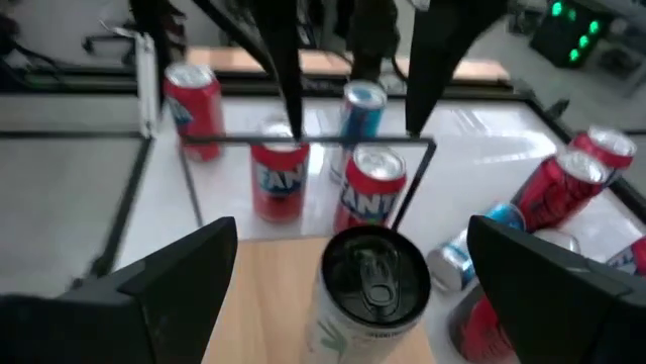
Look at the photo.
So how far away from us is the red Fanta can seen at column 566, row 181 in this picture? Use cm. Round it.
36cm.
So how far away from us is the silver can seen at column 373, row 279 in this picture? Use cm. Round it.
16cm.
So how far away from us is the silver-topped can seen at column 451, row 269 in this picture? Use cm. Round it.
35cm.
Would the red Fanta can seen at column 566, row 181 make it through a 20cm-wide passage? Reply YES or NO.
YES.
